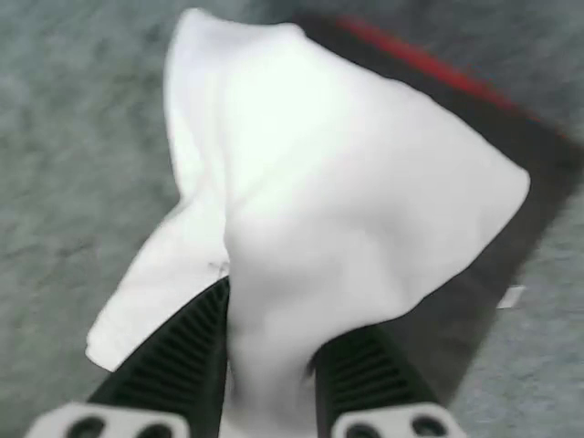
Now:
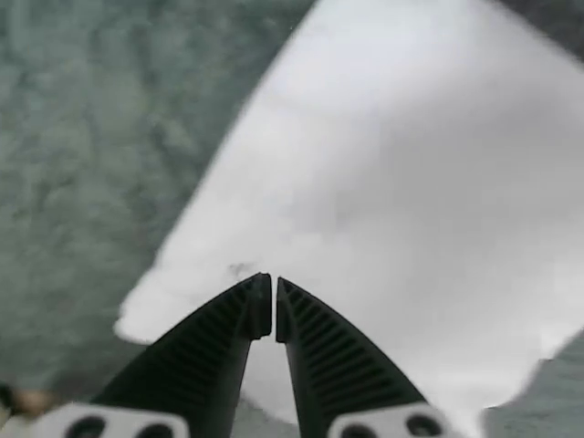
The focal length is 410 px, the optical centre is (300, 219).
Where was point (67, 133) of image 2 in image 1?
[79, 204]
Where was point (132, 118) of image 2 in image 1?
[132, 181]
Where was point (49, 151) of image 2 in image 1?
[65, 222]
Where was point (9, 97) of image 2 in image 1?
[27, 183]
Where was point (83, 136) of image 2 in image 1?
[93, 204]
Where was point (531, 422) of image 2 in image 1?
[530, 383]
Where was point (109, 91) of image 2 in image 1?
[110, 163]
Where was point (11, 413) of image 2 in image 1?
out of view
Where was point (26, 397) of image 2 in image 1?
out of view
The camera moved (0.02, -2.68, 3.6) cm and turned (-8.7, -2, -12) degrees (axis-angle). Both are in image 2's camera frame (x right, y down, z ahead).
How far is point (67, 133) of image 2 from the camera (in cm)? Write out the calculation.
Same point in image 1: (79, 204)
Lens distortion: small
Corrected for the turn = (79, 204) rotated by (8.7, 2, 12) degrees = (106, 97)
Parallax in x = 106 - 67 = 39 px
Pixels from centre = 106 - 300 = -194 px
Depth = (focal length × move right - pixels from centre × move ahead) / parallax = (410 × 0.02 - (-194) × 3.6) / 39 = (8.2 - (-698.4)) / 39 = 706.6 / 39 = 18.1 cm
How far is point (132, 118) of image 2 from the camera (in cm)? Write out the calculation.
Same point in image 1: (132, 181)
Lens distortion: small
Corrected for the turn = (132, 181) rotated by (8.7, 2, 12) degrees = (162, 84)
Parallax in y = 84 - 118 = -34 px
Pixels from centre = 84 - 219 = -135 px
Depth = (focal length × move down - pixels from centre × move ahead) / parallax = (410 × (-2.68) - (-135) × 3.6) / (-34) = (-1098.8 - (-486)) / (-34) = -612.8 / (-34) = 18.0 cm
